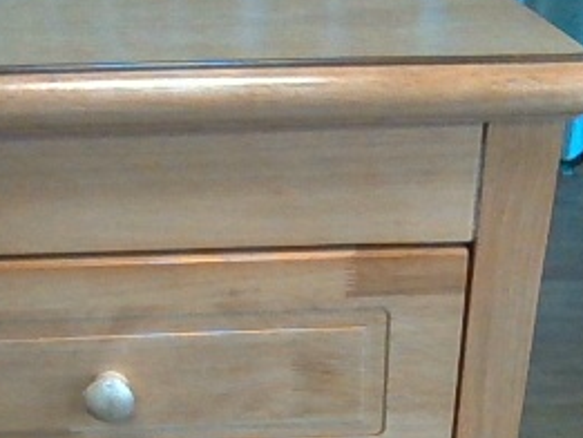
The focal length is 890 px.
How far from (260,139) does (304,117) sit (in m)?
0.026

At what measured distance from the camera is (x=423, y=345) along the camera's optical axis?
46.3 cm

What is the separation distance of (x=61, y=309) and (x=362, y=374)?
0.523 feet

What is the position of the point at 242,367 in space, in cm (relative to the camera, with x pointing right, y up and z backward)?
(-2.6, -7.8, -46.2)

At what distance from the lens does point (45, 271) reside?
1.423 ft

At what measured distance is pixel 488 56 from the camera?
0.401 metres

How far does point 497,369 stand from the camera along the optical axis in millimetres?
474

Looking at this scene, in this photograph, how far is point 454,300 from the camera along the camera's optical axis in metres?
0.452

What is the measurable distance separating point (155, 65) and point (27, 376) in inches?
7.04

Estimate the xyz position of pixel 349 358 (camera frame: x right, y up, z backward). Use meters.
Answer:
(0.031, -0.074, -0.464)

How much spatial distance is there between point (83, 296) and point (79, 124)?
0.092 meters

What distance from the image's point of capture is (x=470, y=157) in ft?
1.381

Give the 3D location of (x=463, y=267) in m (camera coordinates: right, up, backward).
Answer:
(0.086, -0.025, -0.444)

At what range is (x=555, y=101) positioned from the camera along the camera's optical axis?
40.0 cm

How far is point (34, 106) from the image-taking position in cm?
38.7

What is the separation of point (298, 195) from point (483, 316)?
0.119 meters

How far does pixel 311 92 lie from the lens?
1.282 ft
